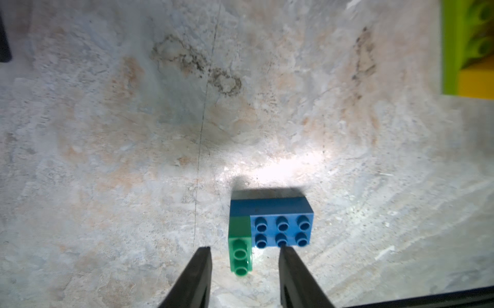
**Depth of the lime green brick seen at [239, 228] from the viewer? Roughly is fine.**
5 inches

